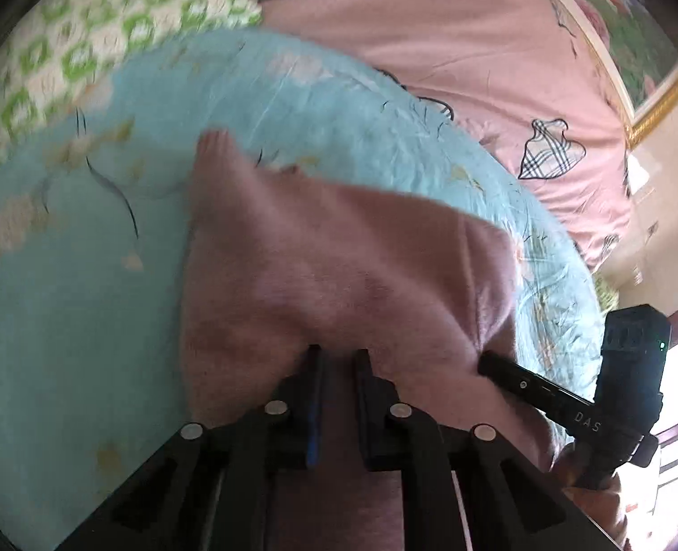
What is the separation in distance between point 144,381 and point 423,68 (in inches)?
18.38

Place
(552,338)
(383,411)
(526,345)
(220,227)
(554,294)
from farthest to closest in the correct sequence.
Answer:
(554,294) → (552,338) → (526,345) → (220,227) → (383,411)

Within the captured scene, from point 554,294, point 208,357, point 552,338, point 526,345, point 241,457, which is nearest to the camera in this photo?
point 241,457

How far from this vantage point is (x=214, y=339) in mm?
104

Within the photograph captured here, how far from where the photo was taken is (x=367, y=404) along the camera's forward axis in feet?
0.269

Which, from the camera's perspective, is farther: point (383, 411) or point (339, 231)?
point (339, 231)

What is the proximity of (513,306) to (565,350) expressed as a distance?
30.5 centimetres

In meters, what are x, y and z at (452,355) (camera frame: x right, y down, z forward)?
(0.064, 0.045, 0.143)

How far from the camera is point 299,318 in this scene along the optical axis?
11.6 cm

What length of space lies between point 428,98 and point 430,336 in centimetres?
39.5

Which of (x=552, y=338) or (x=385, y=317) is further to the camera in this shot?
(x=552, y=338)

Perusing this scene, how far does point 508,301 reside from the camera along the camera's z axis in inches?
7.03

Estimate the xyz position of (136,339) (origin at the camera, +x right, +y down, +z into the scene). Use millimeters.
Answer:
(-95, 29, 102)

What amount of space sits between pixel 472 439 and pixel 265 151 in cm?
22.1

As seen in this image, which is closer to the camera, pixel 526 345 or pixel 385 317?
pixel 385 317

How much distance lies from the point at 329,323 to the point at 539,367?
343 millimetres

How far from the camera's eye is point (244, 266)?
117mm

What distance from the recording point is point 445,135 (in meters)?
0.340

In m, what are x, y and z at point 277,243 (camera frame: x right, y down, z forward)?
(-0.028, -0.015, 0.126)

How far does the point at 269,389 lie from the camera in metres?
0.098

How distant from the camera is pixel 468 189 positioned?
31.4 centimetres

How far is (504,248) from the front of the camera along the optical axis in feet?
0.623

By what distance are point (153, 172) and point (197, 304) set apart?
0.106m
